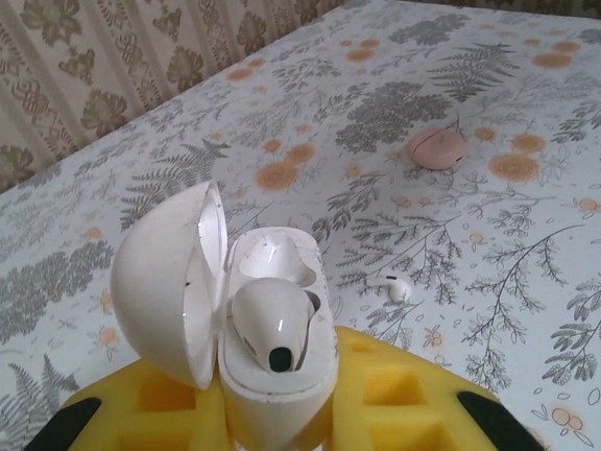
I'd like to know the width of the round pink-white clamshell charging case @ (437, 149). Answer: about 51 mm
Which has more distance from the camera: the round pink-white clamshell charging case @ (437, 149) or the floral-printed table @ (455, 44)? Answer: the floral-printed table
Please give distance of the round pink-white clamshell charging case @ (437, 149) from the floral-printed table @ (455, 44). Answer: about 275 mm
